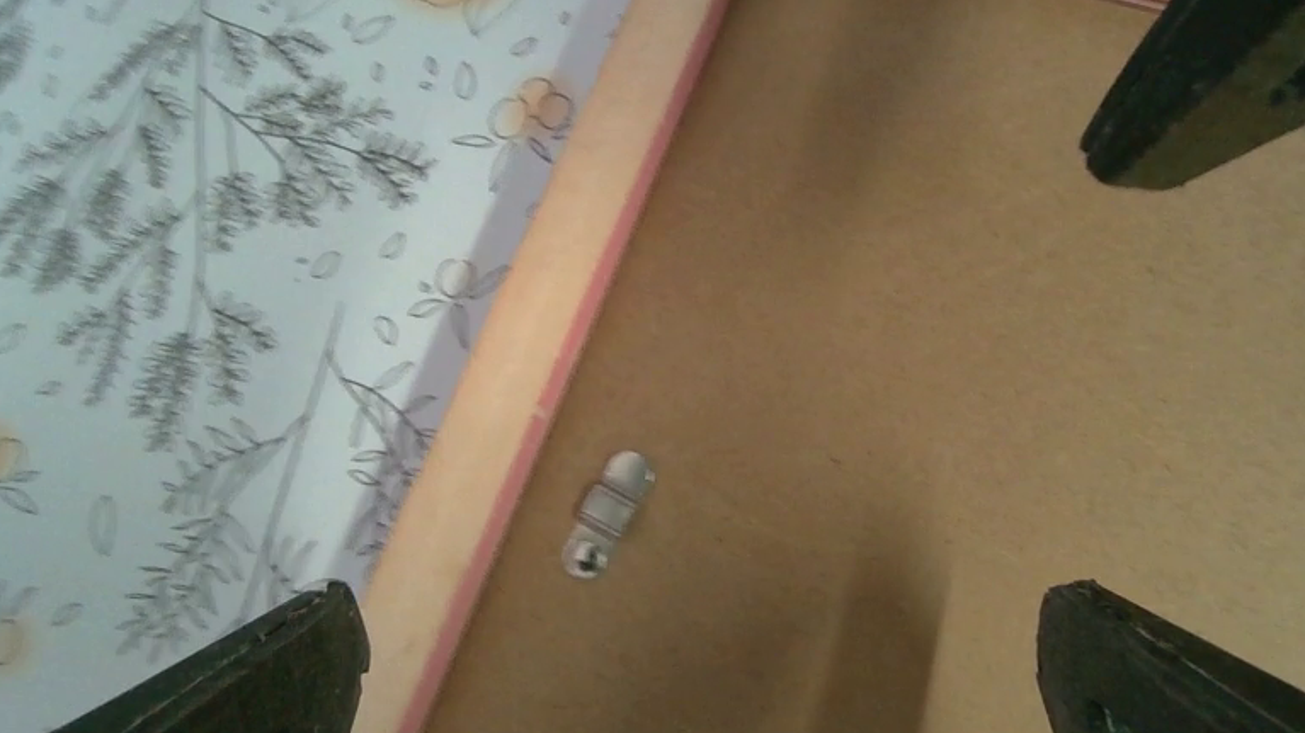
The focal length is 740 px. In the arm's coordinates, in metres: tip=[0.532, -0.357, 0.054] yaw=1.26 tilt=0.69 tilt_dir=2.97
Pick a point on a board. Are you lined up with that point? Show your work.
Board: pixel (911, 332)
Spot straight below the gripper: (716, 610)
Gap right in the image ≈ 0.035 m
Gap up in the image ≈ 0.046 m
Image right, in the arm's axes = (cos(yaw), sin(yaw)) = (cos(1.26), sin(1.26)) = (0.306, 0.952)
Image up, in the arm's axes = (-sin(yaw), cos(yaw)) = (-0.952, 0.306)
Move = gap right · image right + gap up · image up = 0.035 · (0.306, 0.952) + 0.046 · (-0.952, 0.306) = (-0.033, 0.047) m
Target = tip + move = (0.532, -0.357) + (-0.033, 0.047) = (0.499, -0.310) m
Length of the move = √((-0.033)² + 0.047²) = 0.057 m
Lined up (within 0.02 m)? 0.057 ≥ 0.02, so no
